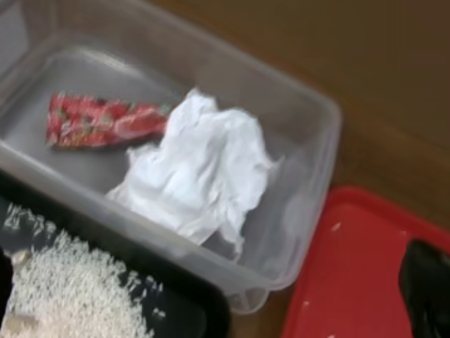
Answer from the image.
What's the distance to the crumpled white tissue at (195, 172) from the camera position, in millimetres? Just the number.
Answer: 369
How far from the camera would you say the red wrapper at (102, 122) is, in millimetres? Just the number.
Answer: 413
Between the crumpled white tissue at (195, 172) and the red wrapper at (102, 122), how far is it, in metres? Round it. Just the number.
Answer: 0.11
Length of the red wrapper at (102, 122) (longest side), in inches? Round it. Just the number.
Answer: 4
